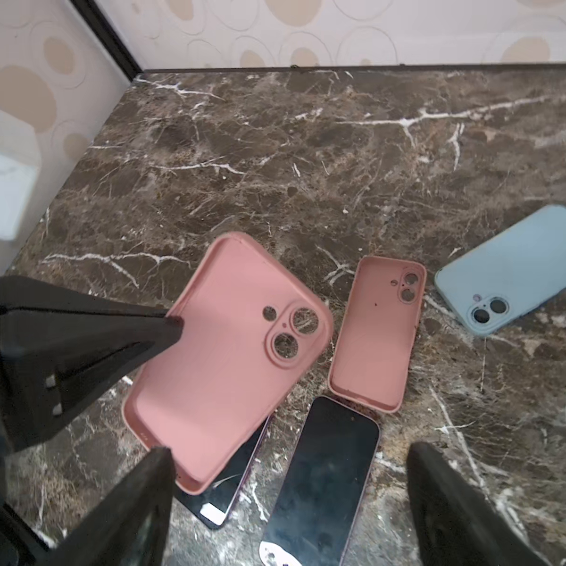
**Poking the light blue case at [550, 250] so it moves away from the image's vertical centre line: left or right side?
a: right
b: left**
b

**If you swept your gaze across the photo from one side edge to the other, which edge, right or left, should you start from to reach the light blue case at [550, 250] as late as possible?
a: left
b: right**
a

